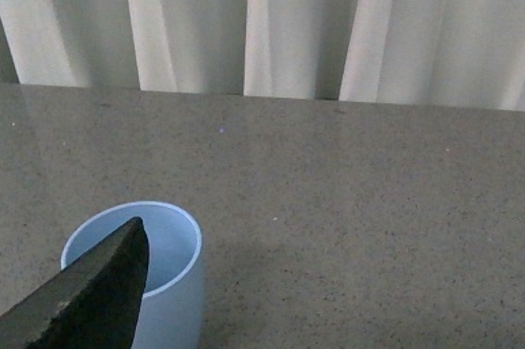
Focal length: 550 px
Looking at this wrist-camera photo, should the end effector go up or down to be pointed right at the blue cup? Down
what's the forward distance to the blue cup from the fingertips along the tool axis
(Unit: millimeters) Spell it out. One hundred thirty-two millimetres
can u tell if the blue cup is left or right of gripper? Left
